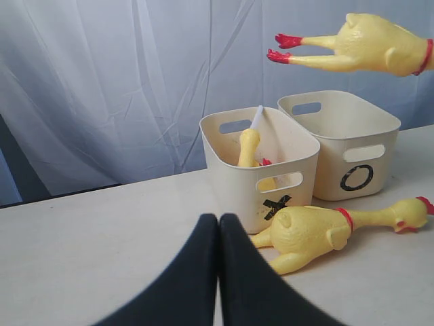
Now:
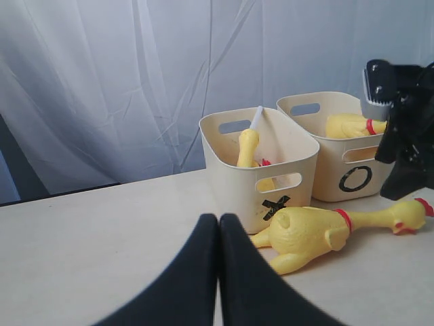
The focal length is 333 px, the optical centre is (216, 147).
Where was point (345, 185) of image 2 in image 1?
[346, 184]
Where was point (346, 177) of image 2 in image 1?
[348, 176]
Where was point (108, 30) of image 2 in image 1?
[108, 31]
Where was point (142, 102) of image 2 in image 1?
[143, 102]
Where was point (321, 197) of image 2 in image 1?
[322, 197]
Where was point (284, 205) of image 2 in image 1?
[285, 204]
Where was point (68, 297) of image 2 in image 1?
[70, 298]
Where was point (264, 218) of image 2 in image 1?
[265, 218]
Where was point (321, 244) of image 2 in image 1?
[322, 243]
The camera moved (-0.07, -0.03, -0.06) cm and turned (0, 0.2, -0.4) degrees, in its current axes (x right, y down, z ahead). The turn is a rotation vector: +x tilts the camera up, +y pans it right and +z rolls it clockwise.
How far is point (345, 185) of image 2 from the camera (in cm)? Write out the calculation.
Match in image 1: (346, 184)
Lens distortion: small
With the camera's turn undone = (346, 184) rotated by (0, -0.2, 0.4) degrees = (344, 185)
Shift in x = 344 − 345 = -1 px, too small to triangulate
Depth ≈ 63.3 cm
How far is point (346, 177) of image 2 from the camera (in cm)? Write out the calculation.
Match in image 1: (348, 176)
Lens distortion: small
With the camera's turn undone = (348, 176) rotated by (0, -0.2, 0.4) degrees = (346, 177)
Shift in x = 346 − 346 = 0 px, too small to triangulate
Depth ≈ 62.3 cm
